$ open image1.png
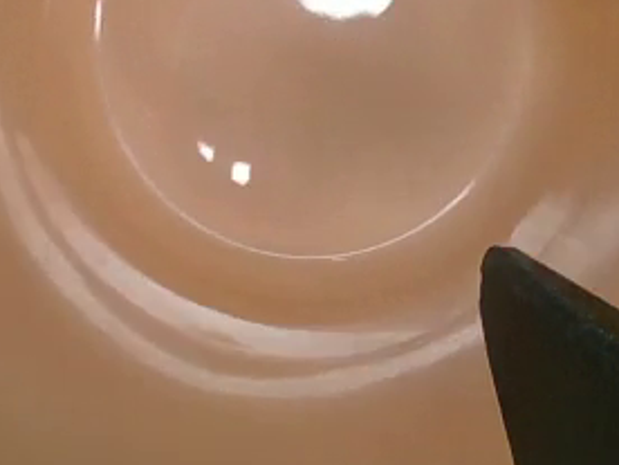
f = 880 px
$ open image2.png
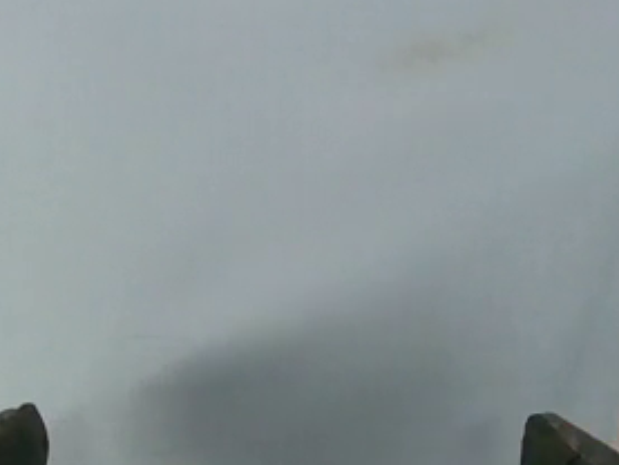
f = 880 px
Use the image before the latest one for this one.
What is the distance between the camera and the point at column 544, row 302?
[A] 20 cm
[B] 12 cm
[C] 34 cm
B
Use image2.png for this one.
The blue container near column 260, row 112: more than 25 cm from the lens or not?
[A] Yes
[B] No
B
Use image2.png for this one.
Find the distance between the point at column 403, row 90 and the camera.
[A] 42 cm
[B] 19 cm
B
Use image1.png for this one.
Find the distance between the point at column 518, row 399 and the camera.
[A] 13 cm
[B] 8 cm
A
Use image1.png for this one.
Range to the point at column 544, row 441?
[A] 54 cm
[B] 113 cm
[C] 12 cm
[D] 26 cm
C
